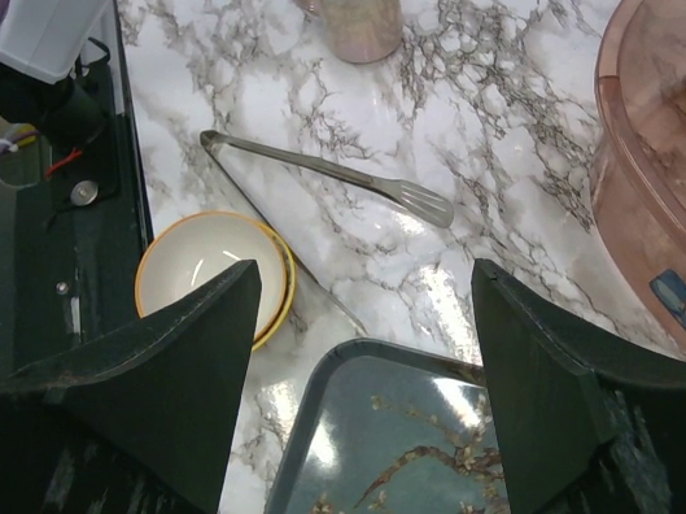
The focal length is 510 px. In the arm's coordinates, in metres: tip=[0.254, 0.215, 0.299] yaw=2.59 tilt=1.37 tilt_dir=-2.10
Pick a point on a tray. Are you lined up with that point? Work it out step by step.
Tray: at (394, 435)
Where the gripper would land, going straight down: (415, 403)
Error right in the picture ≈ -0.016 m
Error up in the picture ≈ -0.023 m
Picture right, in the arm's axes = (cos(yaw), sin(yaw)) = (cos(2.59), sin(2.59)) = (-0.852, 0.524)
Picture up, in the arm's axes = (-sin(yaw), cos(yaw)) = (-0.524, -0.852)
Move = error right × picture right + error up × picture up = -0.016 × (-0.852, 0.524) + (-0.023) × (-0.524, -0.852) = (0.026, 0.011) m
Target = tip + move = (0.254, 0.215) + (0.026, 0.011) = (0.280, 0.226) m
Distance to move = √(0.026² + 0.011²) = 0.028 m
Lined up (within 0.02 m)? 0.028 ≥ 0.02, so no
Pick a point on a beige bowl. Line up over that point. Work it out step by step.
Beige bowl: at (206, 242)
Where the gripper would land, going straight down: (415, 403)
Error right in the picture ≈ -0.158 m
Error up in the picture ≈ 0.114 m
Picture right, in the arm's axes = (cos(yaw), sin(yaw)) = (cos(2.59), sin(2.59)) = (-0.852, 0.524)
Picture up, in the arm's axes = (-sin(yaw), cos(yaw)) = (-0.524, -0.852)
Move = error right × picture right + error up × picture up = -0.158 × (-0.852, 0.524) + 0.114 × (-0.524, -0.852) = (0.075, -0.180) m
Target = tip + move = (0.254, 0.215) + (0.075, -0.180) = (0.329, 0.035) m
Distance to move = √(0.075² + (-0.180)²) = 0.195 m
Lined up already (within 0.02 m)? 0.195 ≥ 0.02, so no
